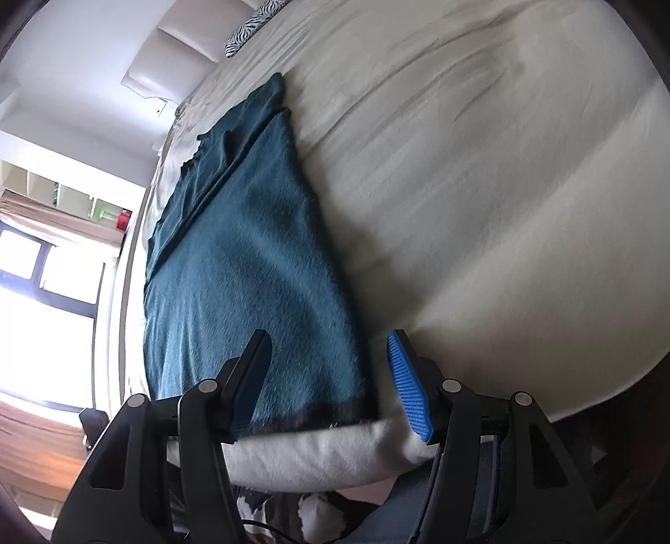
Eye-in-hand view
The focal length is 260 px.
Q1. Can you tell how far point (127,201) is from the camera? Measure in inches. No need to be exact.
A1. Maybe 77 inches.

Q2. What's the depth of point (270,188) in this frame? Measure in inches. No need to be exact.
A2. 9 inches, roughly.

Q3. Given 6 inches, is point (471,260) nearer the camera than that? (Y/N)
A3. Y

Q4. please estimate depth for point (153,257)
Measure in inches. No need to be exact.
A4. I'd estimate 20 inches.

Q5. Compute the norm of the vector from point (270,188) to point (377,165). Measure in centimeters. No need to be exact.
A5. My estimate is 11 centimeters.

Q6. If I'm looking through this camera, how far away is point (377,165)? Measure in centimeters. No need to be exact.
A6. Its depth is about 17 centimeters.

